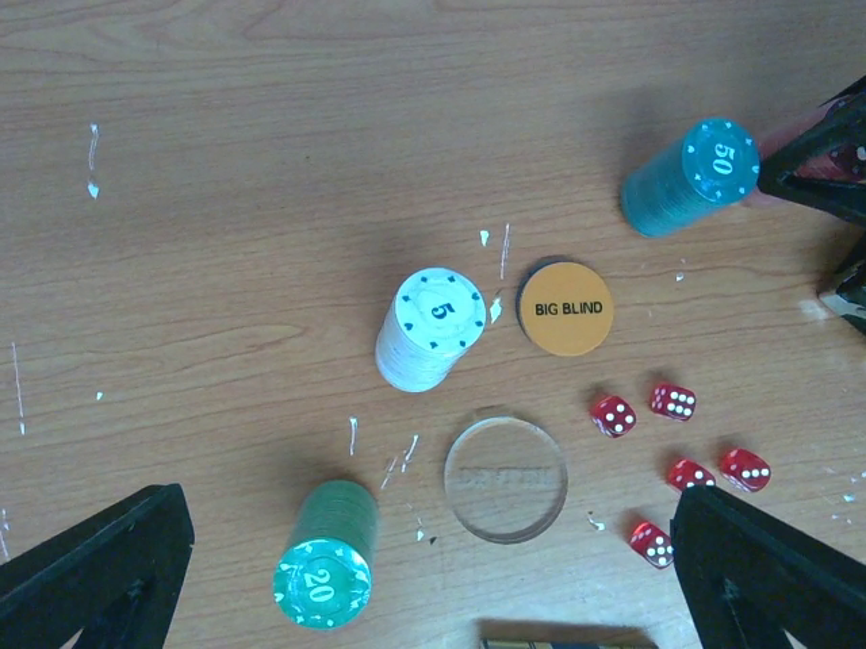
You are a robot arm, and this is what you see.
### If the camera panned right, would the red die at pixel [744, 467]'s distance from the centre of the view grow?
no

### Hit the red die at pixel [744, 467] from its left side, as seen in the image: would it move toward the picture's middle?
no

### If rows were numbered upward starting from the bottom edge, which of the red die at pixel [744, 467] or the orange disc at pixel [563, 300] would be in a lower-numbered row?
the red die

### Reading the picture downward from its upper edge, which comes last, the red die at pixel [744, 467] or the orange disc at pixel [563, 300]?
the red die

